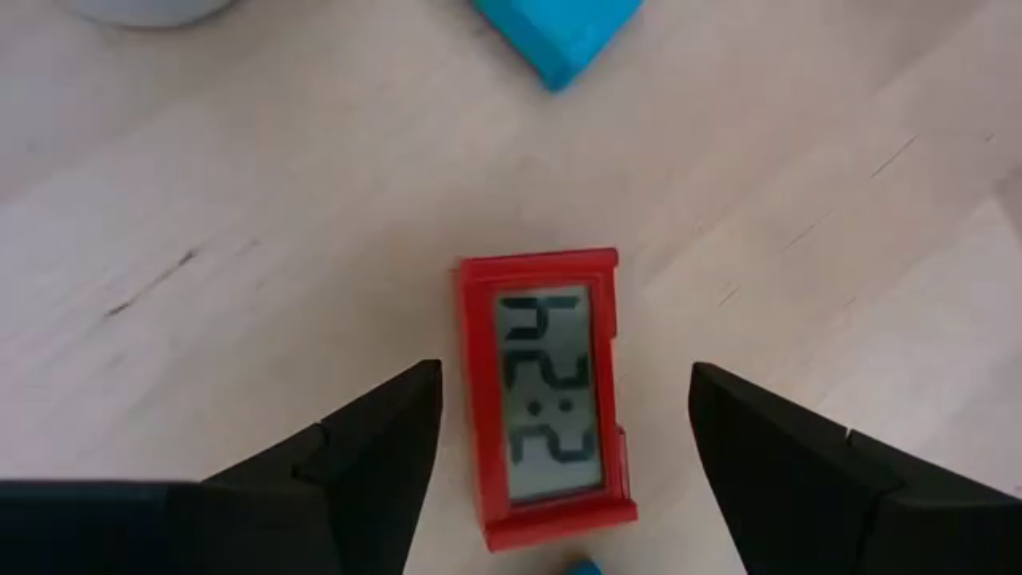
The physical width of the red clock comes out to 1.3 inches.
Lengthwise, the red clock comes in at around 2.5 inches.
